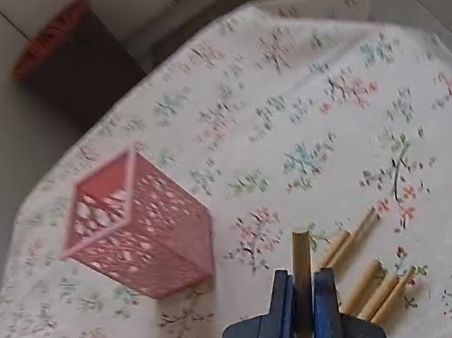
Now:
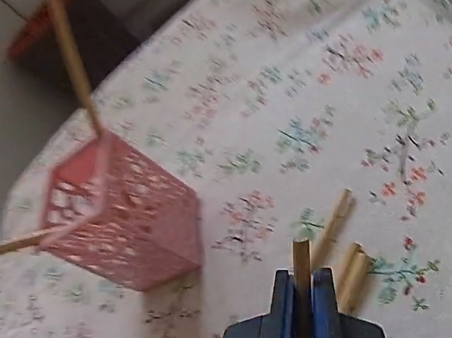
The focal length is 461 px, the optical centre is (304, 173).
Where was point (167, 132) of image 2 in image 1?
[178, 154]
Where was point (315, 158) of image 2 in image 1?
[317, 178]
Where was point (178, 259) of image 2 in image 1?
[192, 268]
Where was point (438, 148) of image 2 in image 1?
[426, 170]
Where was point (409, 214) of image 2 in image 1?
[400, 227]
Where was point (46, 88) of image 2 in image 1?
[51, 107]
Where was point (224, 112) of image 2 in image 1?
[233, 137]
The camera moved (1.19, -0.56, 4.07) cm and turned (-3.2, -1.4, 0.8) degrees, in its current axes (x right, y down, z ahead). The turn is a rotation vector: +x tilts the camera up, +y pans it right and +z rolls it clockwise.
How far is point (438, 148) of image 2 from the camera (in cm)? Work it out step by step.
In image 1: (426, 170)
Lens distortion: small
Without the rotation = (426, 170) rotated by (3.2, 1.4, -0.8) degrees = (438, 142)
Shift in y = 142 − 148 = -6 px, too small to triangulate
Depth by eye ≈ 27.4 cm
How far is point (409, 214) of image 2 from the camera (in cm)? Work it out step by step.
In image 1: (400, 227)
Lens distortion: small
Without the rotation = (400, 227) rotated by (3.2, 1.4, -0.8) degrees = (412, 200)
Shift in y = 200 − 214 = -14 px
Pixels from centre = 200 − 173 = 27 px
Depth = (focal length × move down − pixels from centre × move ahead) / shift = (461 × (-0.56) − 27 × 4.07) / (-14) = (-258.16 − 109.89) / (-14) = -368.05 / (-14) = 26.3 cm
